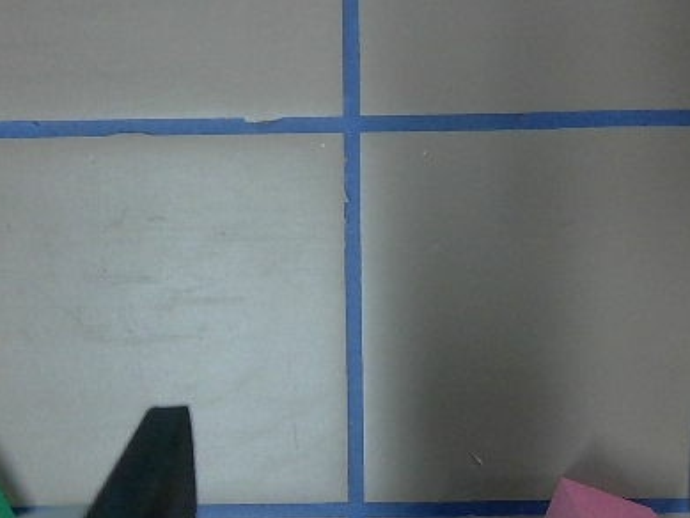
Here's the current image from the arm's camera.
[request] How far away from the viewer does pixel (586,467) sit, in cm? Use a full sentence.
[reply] The estimated depth of pixel (586,467) from the camera is 50.8 centimeters.
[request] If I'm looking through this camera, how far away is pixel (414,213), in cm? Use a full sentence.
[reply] In camera coordinates, pixel (414,213) has a depth of 49.4 centimeters.
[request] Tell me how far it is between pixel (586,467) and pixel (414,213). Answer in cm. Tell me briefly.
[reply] Straight-line distance, pixel (586,467) to pixel (414,213): 18.8 centimeters.
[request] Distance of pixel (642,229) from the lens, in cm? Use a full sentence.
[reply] From where the picture was taken, pixel (642,229) is about 48.7 centimeters away.
